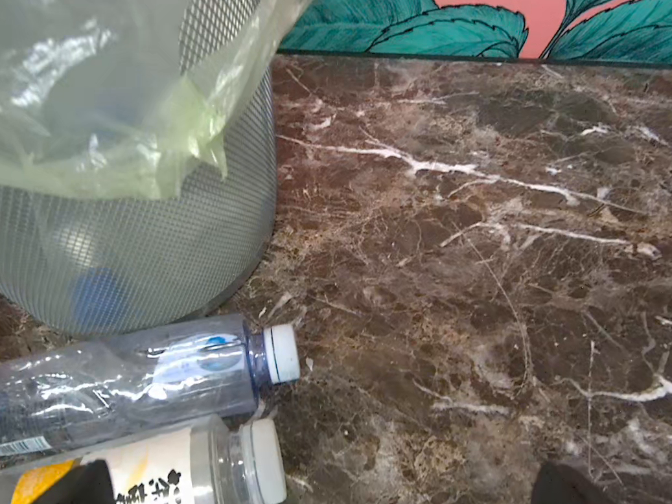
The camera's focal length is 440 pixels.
Question: The blue-labelled bottle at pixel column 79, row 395 — left of the gripper or not?
Answer: Yes.

Question: Along the approach axis only, how far from the fingertips to the blue-labelled bottle? Give it in centimeters. Round it.
Answer: 12

